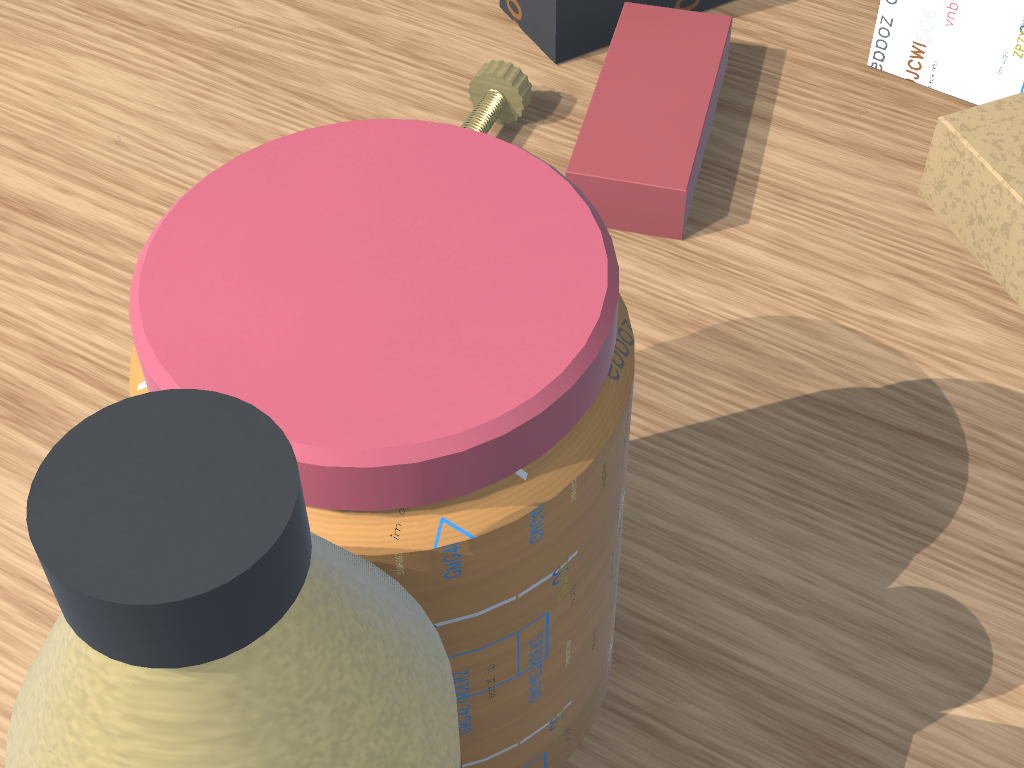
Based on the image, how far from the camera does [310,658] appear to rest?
0.583 feet

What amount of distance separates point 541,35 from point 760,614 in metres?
0.23

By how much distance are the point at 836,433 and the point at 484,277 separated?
16.8 centimetres

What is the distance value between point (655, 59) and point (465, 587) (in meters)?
0.26

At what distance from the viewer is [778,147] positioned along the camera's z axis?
462 millimetres

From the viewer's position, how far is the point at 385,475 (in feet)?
0.74

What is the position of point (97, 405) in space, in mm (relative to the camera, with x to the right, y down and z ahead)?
(-110, 6, 395)

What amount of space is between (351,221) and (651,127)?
0.20 m

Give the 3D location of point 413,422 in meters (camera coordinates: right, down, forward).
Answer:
(-0.015, 0.006, 0.227)

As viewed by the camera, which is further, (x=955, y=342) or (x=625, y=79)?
(x=625, y=79)

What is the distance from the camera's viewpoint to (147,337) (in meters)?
0.24

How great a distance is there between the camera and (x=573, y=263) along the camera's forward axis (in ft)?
0.82

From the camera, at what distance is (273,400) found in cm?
23.0

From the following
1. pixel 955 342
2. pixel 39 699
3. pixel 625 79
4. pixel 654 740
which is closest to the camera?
pixel 39 699

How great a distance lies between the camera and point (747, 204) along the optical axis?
1.460 ft

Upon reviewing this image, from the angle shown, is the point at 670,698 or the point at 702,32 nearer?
the point at 670,698

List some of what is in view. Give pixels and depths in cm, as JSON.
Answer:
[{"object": "bolt", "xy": [497, 95], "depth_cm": 46.0}, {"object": "block", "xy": [651, 118], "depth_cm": 44.2}]

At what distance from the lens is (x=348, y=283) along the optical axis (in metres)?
0.25
